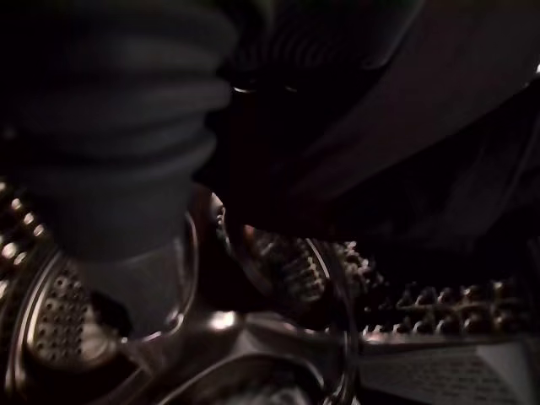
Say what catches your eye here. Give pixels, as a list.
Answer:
- perforated metal drum wall (59, 321)

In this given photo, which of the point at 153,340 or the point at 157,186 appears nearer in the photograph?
the point at 157,186

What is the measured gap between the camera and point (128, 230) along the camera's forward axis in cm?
6.8

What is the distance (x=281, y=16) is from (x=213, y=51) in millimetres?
18

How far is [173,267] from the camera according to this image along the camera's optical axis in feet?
0.28

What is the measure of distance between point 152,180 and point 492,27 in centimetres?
12.2

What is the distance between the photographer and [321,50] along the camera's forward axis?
76 millimetres

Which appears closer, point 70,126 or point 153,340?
point 70,126

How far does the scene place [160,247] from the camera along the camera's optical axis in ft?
0.25

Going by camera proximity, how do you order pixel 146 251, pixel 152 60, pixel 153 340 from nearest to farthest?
pixel 152 60, pixel 146 251, pixel 153 340

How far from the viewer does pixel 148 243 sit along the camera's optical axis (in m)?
0.07

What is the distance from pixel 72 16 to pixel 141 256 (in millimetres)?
55

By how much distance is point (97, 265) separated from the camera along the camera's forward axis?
0.243 ft

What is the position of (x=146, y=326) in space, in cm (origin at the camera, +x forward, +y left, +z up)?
(9.6, 4.0, -4.0)

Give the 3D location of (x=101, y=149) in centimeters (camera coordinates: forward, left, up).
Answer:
(5.3, 3.1, 1.3)

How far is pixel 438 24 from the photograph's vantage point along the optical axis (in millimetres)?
88

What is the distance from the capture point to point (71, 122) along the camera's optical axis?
0.05 meters
